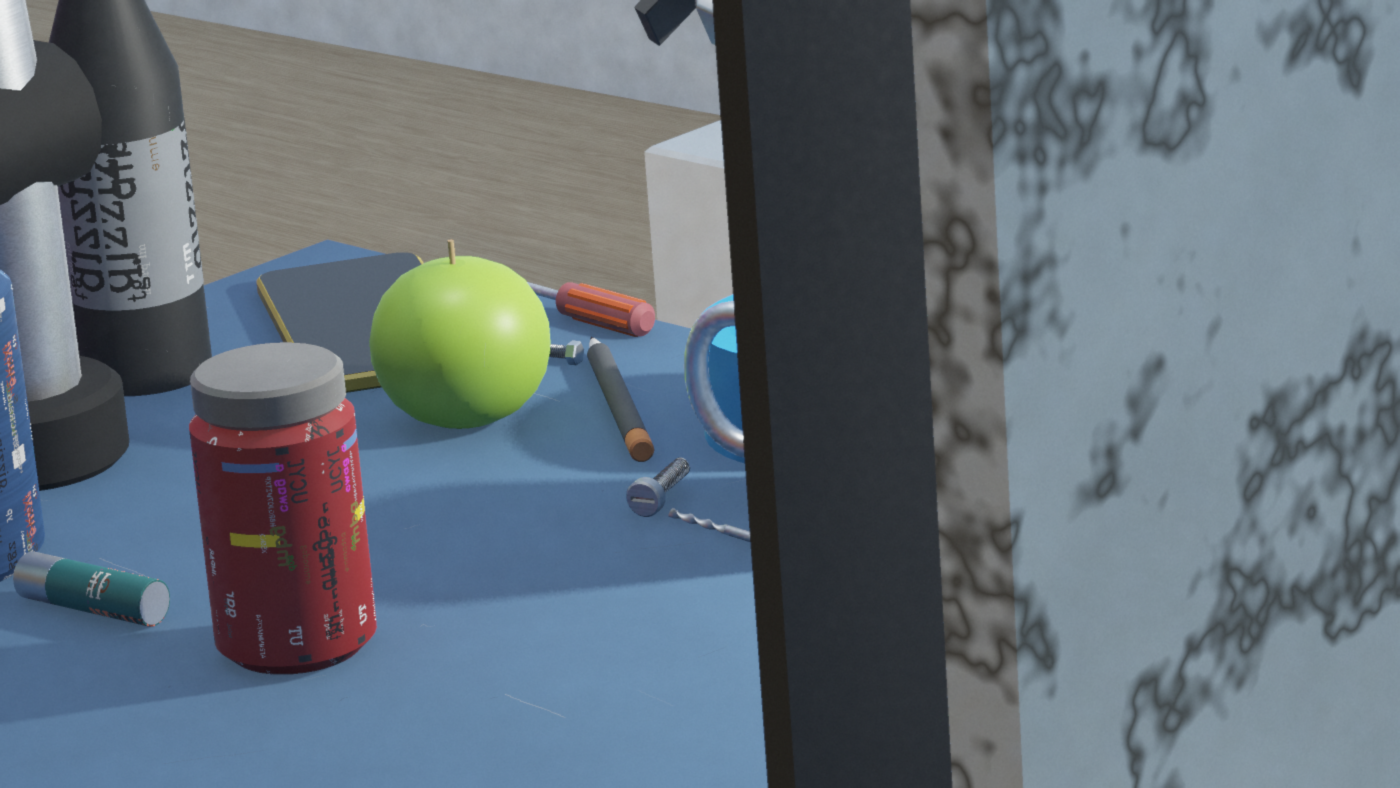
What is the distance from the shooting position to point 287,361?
1.540 metres

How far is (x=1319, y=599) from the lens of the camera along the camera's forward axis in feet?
3.202

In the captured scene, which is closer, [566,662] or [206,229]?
[566,662]

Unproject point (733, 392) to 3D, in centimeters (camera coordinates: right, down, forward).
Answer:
(1.4, -0.1, 171.2)

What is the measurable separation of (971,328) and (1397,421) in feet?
0.513

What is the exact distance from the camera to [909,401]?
3.278 ft

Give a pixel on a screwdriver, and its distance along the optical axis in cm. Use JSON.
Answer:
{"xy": [601, 308], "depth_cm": 187.9}

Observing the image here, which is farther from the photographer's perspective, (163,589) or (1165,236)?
(163,589)

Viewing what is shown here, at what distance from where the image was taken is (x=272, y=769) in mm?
1476

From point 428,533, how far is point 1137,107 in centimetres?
81.8

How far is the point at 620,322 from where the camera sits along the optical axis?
186.9 cm

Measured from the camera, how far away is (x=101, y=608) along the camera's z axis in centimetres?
160.6

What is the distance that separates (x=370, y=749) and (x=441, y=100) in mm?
3531

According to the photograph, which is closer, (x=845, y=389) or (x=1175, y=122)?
(x=1175, y=122)

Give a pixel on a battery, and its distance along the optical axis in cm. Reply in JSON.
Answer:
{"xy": [91, 588], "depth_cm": 160.7}

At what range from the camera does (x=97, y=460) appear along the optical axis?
1752 mm

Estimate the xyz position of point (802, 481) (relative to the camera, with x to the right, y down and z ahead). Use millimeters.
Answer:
(23, 20, 966)

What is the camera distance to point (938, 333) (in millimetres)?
881

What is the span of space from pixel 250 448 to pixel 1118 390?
662 millimetres
